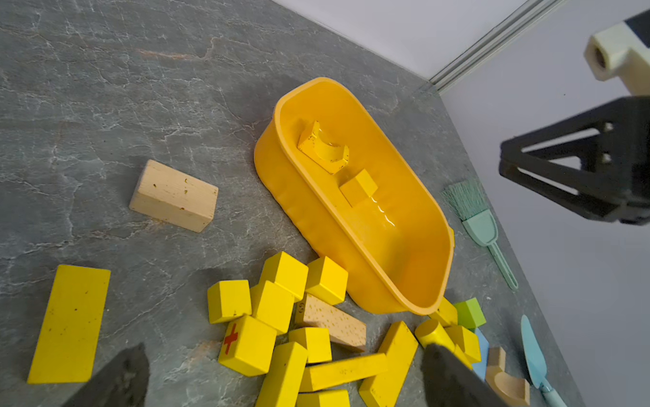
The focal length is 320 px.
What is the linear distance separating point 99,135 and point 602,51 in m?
0.396

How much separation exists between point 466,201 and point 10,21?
66.5 centimetres

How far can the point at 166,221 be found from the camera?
0.816 ft

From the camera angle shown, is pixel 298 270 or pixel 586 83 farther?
pixel 586 83

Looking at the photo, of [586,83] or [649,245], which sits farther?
[586,83]

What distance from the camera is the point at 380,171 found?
426 mm

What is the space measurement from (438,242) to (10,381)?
15.76 inches

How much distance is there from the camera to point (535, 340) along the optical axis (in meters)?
0.565

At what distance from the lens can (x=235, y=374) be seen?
9.65 inches

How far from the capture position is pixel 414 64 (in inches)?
31.41

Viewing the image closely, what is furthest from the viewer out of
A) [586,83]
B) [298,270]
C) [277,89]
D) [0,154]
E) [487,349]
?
[586,83]

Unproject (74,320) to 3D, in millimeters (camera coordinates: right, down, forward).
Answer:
(-149, 66, 176)

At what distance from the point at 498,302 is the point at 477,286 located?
53mm

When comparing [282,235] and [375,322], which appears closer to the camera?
[282,235]

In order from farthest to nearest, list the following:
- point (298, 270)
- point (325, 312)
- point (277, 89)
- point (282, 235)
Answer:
point (277, 89) > point (282, 235) > point (325, 312) > point (298, 270)

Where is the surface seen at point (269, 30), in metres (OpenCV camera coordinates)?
(-0.084, -0.243, 0.465)

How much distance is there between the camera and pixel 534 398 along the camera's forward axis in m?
0.523

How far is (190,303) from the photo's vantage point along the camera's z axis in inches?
9.46

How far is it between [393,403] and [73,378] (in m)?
0.262

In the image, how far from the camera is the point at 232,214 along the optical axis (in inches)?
11.65

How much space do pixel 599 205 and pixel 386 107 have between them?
387 mm

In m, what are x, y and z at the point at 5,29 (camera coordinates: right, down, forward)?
(-0.254, -0.129, 0.214)

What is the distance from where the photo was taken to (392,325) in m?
0.379
